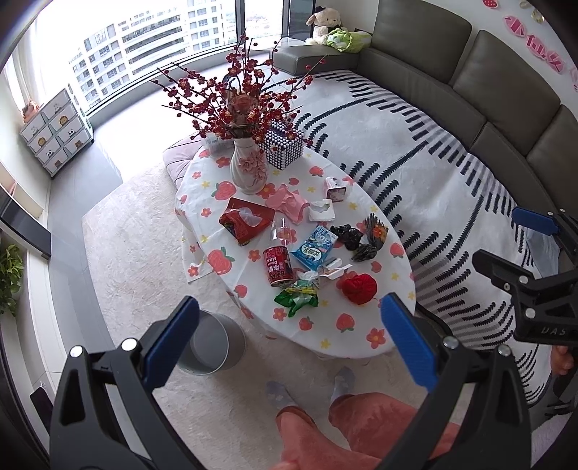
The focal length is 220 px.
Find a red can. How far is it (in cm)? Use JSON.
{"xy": [277, 264], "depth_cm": 53.3}
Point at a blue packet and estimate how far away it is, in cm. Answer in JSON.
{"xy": [314, 247], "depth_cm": 58.1}
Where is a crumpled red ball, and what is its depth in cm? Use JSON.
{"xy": [359, 288], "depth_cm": 51.6}
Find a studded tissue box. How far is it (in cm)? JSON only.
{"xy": [284, 148], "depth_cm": 66.0}
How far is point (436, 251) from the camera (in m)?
0.656
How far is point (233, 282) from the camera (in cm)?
56.9
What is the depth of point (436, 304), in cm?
76.5
